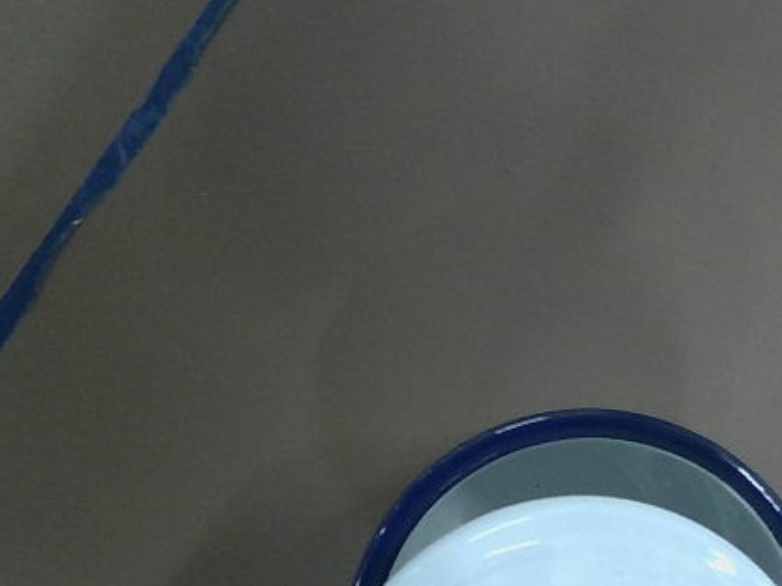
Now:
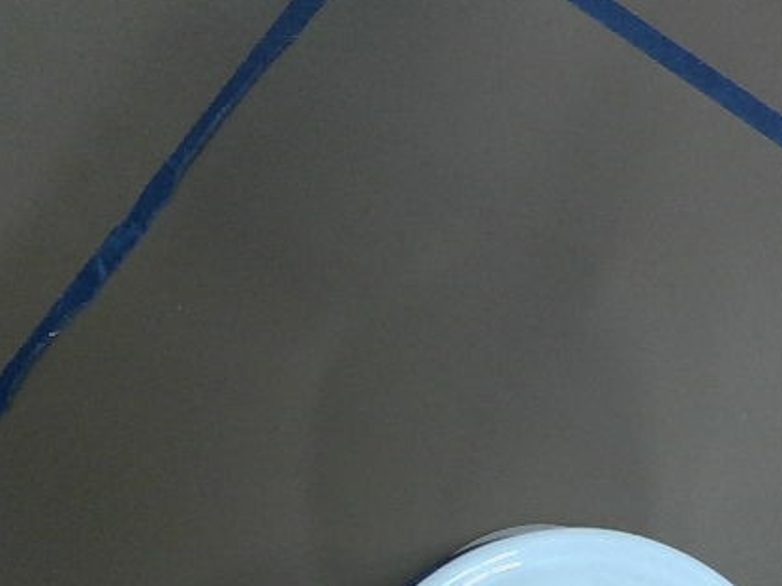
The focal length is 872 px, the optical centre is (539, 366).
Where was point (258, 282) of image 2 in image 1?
[281, 166]
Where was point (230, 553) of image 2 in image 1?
[262, 441]
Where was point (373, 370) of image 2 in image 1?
[401, 257]
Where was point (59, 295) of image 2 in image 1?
[80, 182]
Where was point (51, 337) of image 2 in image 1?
[75, 225]
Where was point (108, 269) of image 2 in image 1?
[128, 154]
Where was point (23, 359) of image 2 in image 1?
[48, 248]
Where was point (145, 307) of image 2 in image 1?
[168, 193]
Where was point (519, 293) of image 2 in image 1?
[551, 176]
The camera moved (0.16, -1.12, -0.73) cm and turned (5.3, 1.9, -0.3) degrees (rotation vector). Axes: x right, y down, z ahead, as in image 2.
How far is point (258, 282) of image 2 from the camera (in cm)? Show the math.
Same point in image 1: (281, 166)
Lens distortion: small
Corrected for the turn = (281, 166) rotated by (-5.3, -1.9, 0.3) degrees = (255, 246)
Disparity in y = 246 - 282 = -36 px
Pixels from centre = 246 - 366 = -120 px
Depth = (focal length * move down - pixels from centre * move ahead) / disparity = (872 * (-1.12) - (-120) * (-0.73)) / (-36) = (-976.64 - 87.6) / (-36) = -1064.24 / (-36) = 29.6 cm
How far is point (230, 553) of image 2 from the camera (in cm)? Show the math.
Same point in image 1: (262, 441)
Lens distortion: small
Corrected for the turn = (262, 441) rotated by (-5.3, -1.9, 0.3) degrees = (226, 523)
Disparity in y = 523 - 553 = -30 px
Pixels from centre = 523 - 366 = 157 px
Depth = (focal length * move down - pixels from centre * move ahead) / disparity = (872 * (-1.12) - 157 * (-0.73)) / (-30) = (-976.64 - (-114.61)) / (-30) = -862.03 / (-30) = 28.7 cm
